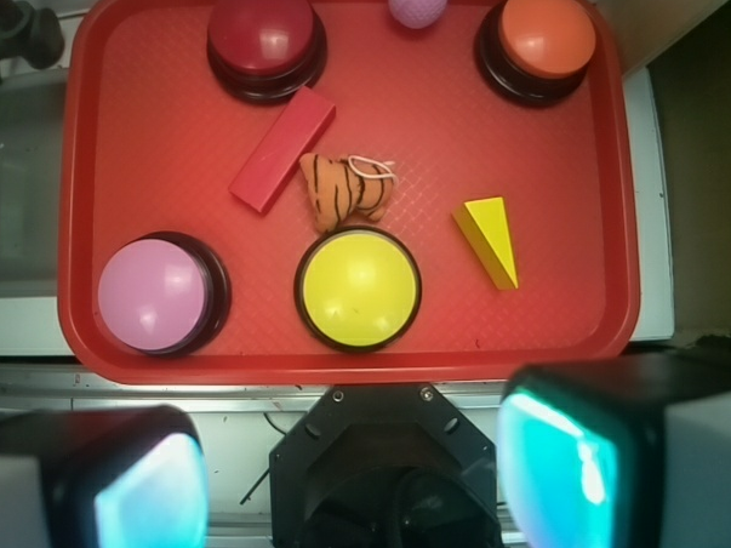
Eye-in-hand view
Measured from the camera, the yellow button seen at (358, 289) is 24.7 cm away.
Measured from the camera, point (292, 400) is 27.5 cm away.
Measured from the camera, point (118, 93) is 28.2 cm away.
